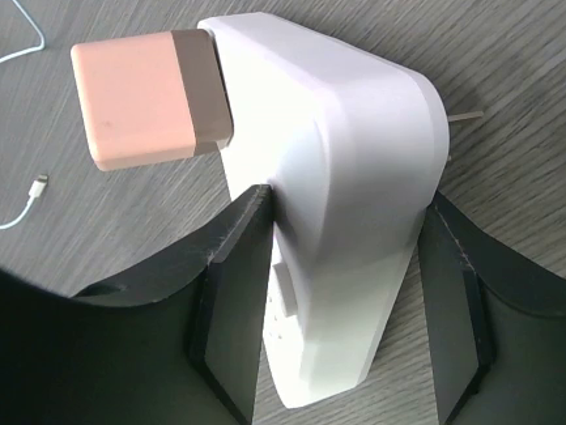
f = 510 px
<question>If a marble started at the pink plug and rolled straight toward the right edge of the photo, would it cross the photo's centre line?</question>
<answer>Yes.</answer>
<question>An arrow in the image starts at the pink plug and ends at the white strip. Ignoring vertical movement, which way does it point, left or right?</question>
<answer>Right.</answer>
